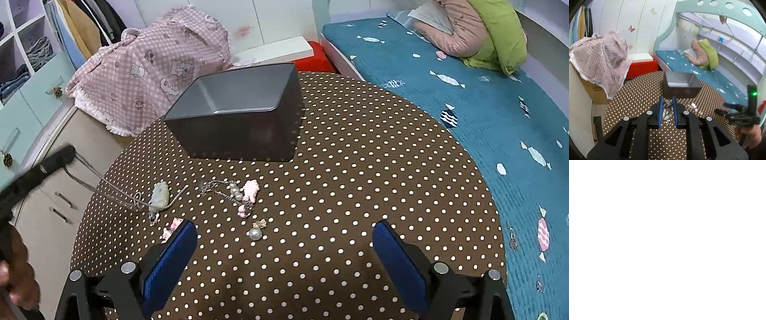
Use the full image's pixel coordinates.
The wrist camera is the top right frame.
### Figure out whether the spot at pixel (645, 99) or the spot at pixel (683, 107) is nearer the camera.
The spot at pixel (683, 107)

### For the spot at pixel (610, 125) and the spot at pixel (630, 50), which is farther from the camera?
The spot at pixel (630, 50)

### Estimate the distance from the camera to the spot at pixel (612, 116). Use cm.
About 16.9 cm

### Work out how far the spot at pixel (656, 123) is from the camera's viewpoint. Use cm.
About 5.9 cm

### Give the depth of the spot at pixel (632, 36) relative to the camera. Use cm.
About 108.6 cm

### For the log: distance between the spot at pixel (632, 36) and the spot at pixel (612, 116) in cm?
About 135.4 cm

